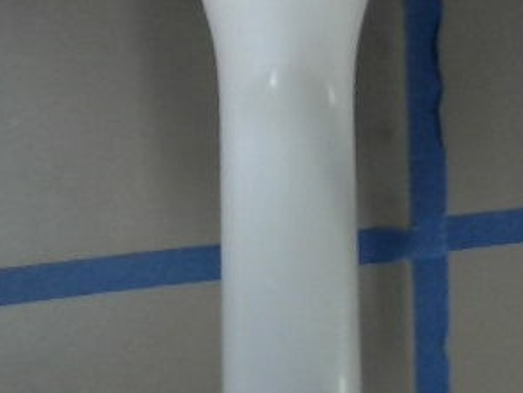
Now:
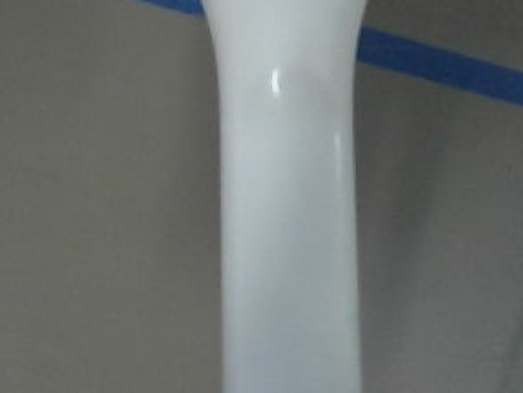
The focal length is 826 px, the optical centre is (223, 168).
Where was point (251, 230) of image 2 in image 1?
moved
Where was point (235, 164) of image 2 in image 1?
moved
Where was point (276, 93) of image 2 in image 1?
moved
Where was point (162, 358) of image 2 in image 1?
out of view
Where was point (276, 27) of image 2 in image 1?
moved
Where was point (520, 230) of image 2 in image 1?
out of view
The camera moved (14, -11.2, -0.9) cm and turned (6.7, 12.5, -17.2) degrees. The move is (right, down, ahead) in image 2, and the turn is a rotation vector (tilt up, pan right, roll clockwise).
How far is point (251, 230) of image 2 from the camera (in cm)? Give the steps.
In image 1: it moved, so can't triangulate
Depth by eye ~ 14.7 cm
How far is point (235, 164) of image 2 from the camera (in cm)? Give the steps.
In image 1: it moved, so can't triangulate
Depth by eye ~ 15.0 cm
